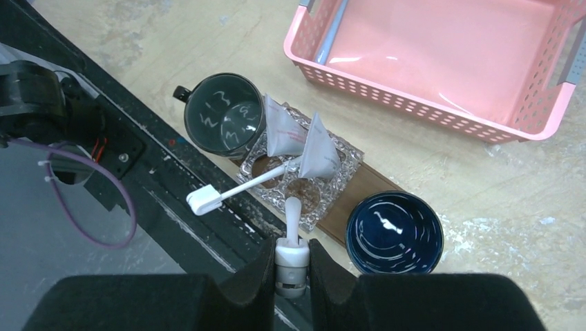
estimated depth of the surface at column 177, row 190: 44.6 cm.
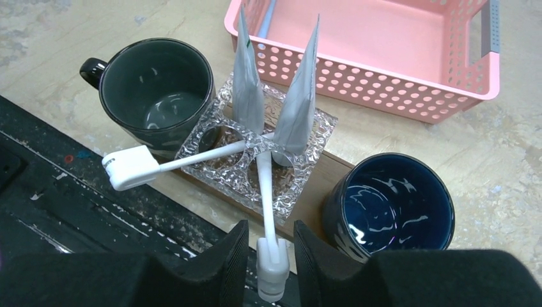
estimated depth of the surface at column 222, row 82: 35.9 cm.
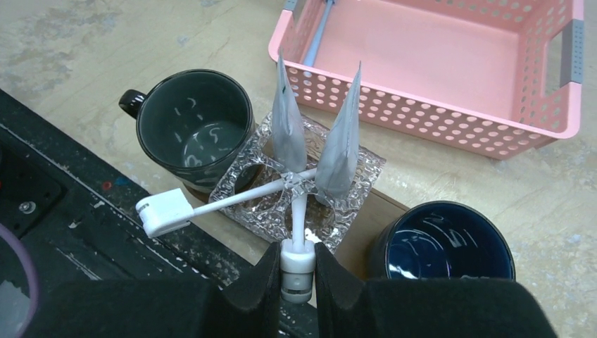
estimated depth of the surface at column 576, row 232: 32.5 cm.
